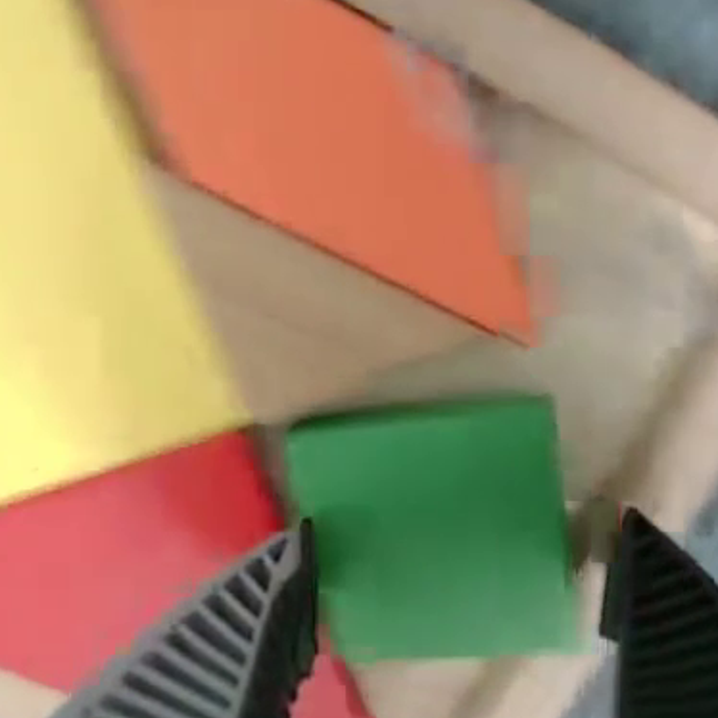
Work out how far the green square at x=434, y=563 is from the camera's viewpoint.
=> 12.0 cm
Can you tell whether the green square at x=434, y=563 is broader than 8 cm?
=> No
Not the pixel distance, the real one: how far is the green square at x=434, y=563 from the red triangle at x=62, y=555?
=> 5.2 cm
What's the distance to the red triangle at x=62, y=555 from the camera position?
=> 12.2 cm
